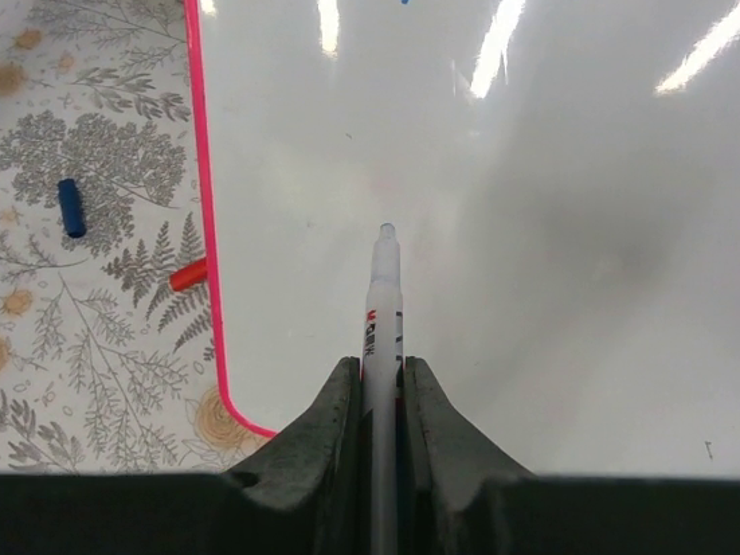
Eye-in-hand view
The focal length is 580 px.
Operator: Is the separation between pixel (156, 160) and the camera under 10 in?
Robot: no
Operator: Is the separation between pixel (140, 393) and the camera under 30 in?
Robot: yes
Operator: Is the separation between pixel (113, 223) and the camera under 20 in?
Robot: yes
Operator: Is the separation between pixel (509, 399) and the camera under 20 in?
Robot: yes
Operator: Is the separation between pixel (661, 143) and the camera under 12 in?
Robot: yes
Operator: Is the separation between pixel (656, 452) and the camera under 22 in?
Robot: yes
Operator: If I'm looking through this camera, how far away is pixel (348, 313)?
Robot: about 10.5 in
